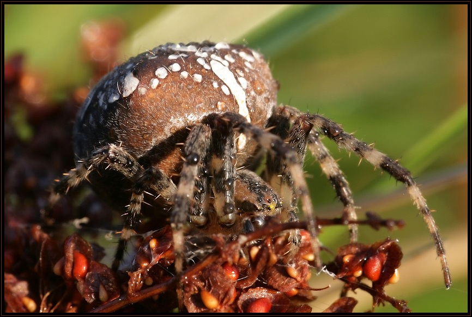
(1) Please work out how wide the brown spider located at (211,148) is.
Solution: Roughly 0.9 inches
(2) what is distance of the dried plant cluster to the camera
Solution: Roughly 1.5 inches
